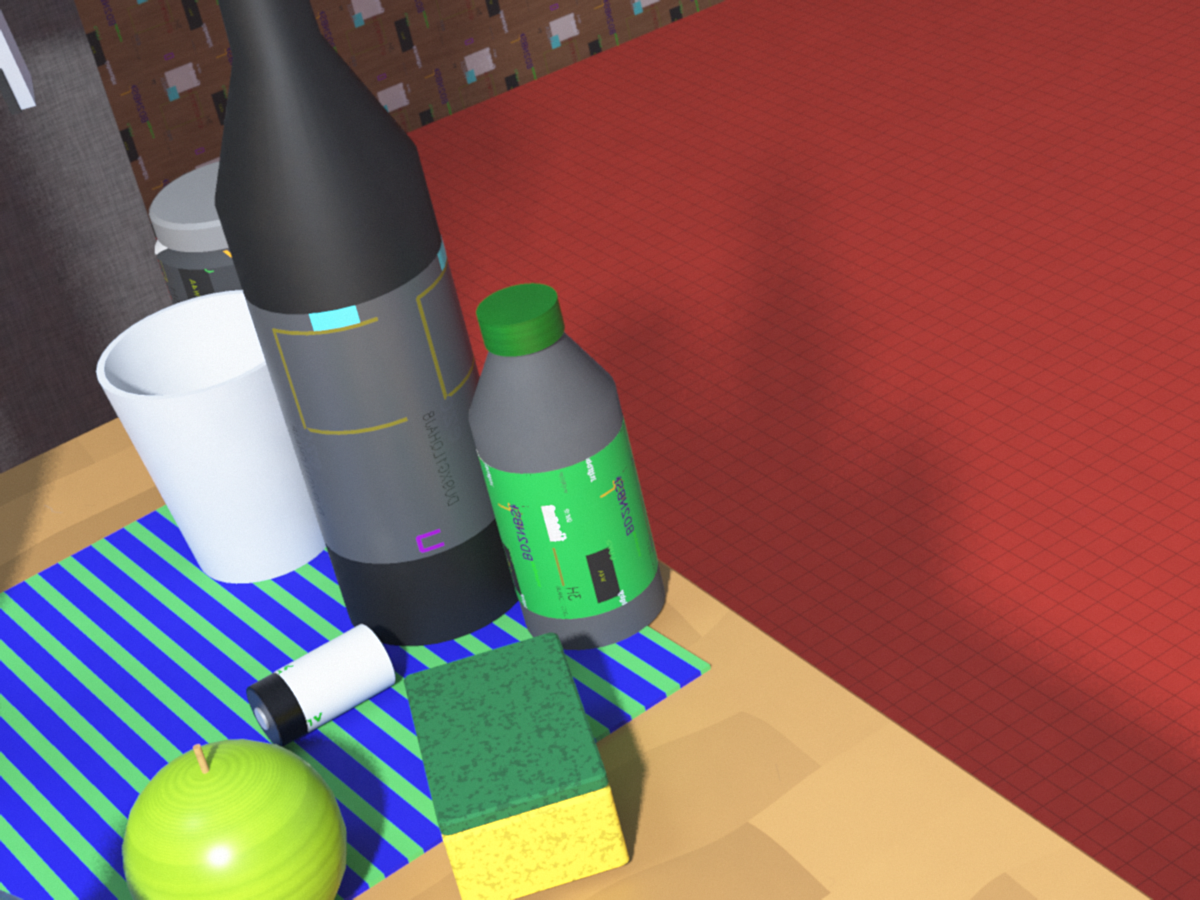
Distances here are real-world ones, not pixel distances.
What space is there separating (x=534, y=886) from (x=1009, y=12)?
119.02 inches

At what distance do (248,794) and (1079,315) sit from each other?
219.0 centimetres

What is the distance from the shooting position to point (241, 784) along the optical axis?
30.26 inches

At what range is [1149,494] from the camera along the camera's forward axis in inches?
98.16

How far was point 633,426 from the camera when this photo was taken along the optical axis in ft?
9.283

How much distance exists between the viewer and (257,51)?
825 millimetres

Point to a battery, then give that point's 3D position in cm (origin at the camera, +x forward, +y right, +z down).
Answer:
(320, 685), at (88.5, -10.3, 8.7)

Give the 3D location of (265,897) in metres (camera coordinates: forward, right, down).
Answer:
(0.761, -0.106, 0.142)

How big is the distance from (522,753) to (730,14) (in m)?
3.179

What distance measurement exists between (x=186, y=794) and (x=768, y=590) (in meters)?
1.750

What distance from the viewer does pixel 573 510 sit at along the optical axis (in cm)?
87.2

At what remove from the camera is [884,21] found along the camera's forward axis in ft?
12.151

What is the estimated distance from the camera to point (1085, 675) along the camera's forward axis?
2266 mm

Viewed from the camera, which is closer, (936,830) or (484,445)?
(936,830)

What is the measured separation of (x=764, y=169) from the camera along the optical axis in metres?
3.347

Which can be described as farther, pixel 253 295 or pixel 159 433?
pixel 159 433

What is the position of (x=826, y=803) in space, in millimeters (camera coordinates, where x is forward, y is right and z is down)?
(805, 76, 119)

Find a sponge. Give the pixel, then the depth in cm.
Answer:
(514, 771), 78.6 cm

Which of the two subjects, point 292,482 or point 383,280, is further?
point 292,482
